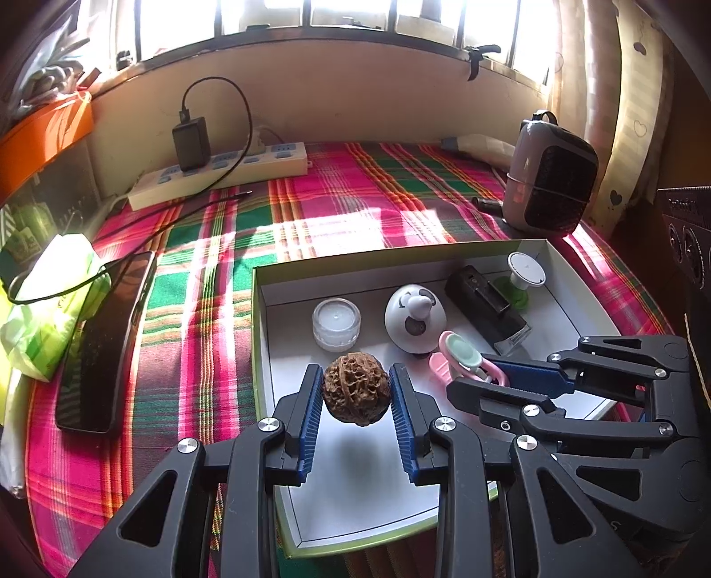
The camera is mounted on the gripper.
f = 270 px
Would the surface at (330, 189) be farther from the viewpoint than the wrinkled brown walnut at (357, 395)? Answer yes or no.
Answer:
yes
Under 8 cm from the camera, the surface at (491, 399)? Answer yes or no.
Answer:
no
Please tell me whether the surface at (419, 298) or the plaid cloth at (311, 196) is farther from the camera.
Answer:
the plaid cloth at (311, 196)
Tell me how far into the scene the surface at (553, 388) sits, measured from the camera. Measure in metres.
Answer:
0.105 m
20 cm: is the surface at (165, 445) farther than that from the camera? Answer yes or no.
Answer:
no
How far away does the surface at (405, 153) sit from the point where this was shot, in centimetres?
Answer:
40.7 cm
